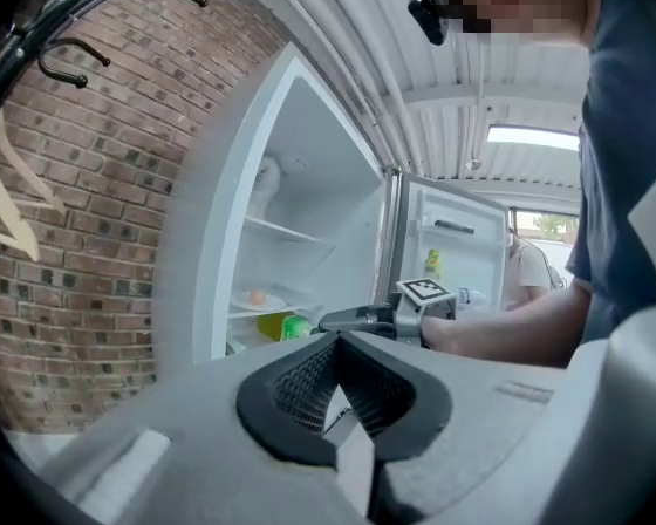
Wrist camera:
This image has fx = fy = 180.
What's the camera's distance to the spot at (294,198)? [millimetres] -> 732 mm.
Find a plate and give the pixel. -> (259,299)
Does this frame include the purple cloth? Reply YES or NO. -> NO.
